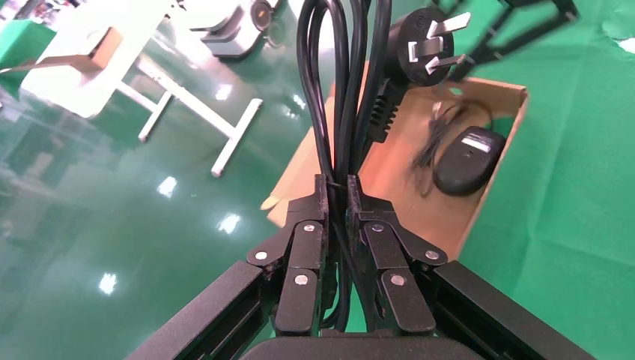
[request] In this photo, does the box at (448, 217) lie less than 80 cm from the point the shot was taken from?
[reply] Yes
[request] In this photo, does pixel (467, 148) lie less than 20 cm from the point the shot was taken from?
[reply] No
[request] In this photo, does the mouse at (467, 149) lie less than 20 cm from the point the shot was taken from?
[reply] No
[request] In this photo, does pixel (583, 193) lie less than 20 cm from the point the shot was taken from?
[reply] No
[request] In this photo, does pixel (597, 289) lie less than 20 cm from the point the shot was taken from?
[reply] No
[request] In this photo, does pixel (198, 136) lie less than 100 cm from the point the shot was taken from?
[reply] No
